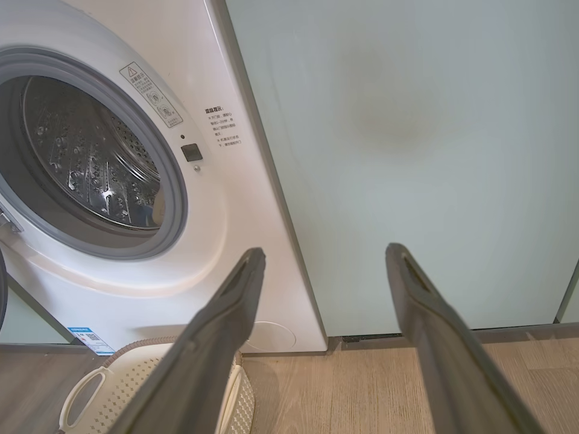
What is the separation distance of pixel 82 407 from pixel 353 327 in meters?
0.507

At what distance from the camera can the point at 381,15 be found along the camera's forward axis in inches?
10.57

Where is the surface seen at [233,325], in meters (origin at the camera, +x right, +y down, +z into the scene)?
(-0.015, 0.030, 0.083)

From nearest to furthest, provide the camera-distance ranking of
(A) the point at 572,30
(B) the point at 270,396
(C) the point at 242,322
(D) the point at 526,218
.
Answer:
(C) the point at 242,322 → (A) the point at 572,30 → (D) the point at 526,218 → (B) the point at 270,396

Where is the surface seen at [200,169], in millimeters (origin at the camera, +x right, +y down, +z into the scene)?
(-122, -65, 426)

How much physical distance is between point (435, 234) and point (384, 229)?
73mm

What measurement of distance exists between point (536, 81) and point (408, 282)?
13.05 inches

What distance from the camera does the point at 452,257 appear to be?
41.9 cm

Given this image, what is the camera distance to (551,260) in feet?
1.292

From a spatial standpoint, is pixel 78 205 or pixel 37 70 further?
pixel 78 205

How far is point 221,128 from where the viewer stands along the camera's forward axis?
0.364 m

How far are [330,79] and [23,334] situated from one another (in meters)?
0.956

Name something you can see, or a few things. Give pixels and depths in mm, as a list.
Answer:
- warning-triangle label (151, 94): 376 mm
- washer (231, 199): 425 mm

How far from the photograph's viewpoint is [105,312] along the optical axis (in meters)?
0.658

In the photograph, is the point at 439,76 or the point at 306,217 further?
the point at 306,217

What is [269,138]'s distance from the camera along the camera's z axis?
362 mm

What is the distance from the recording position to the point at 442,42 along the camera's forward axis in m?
0.270

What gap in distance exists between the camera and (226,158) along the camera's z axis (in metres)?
0.388
